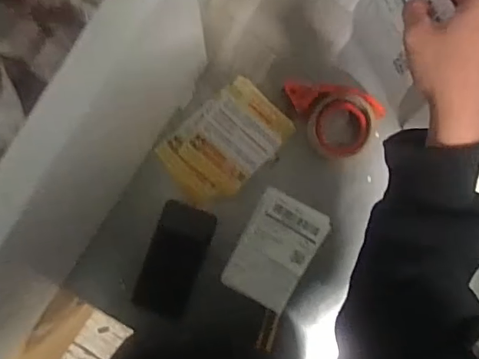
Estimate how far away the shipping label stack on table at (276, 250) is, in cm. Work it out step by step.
Edge pixels: (302, 203), (251, 299)
Real size across the view ≈ 16.1 cm
Size in pixels = √((302 − 251)² + (299 − 203)²) = 109 px
Focal length ≈ 480 px
Depth = focal length × real size ÷ size in pixels = 480 × 16.1 ÷ 109 = 70.9 cm
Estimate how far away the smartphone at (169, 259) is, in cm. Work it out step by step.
Edge pixels: (193, 206), (154, 313)
Real size across the view ≈ 16.5 cm
Size in pixels = √((193 − 154)² + (313 − 206)²) = 114 px
Depth = focal length × real size ÷ size in pixels = 480 × 16.5 ÷ 114 = 69.5 cm
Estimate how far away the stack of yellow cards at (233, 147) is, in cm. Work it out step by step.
Edge pixels: (181, 189), (273, 104)
Real size across the view ≈ 17.9 cm
Size in pixels = √((273 − 181)² + (189 − 104)²) = 125 px
Depth = focal length × real size ÷ size in pixels = 480 × 17.9 ÷ 125 = 68.7 cm
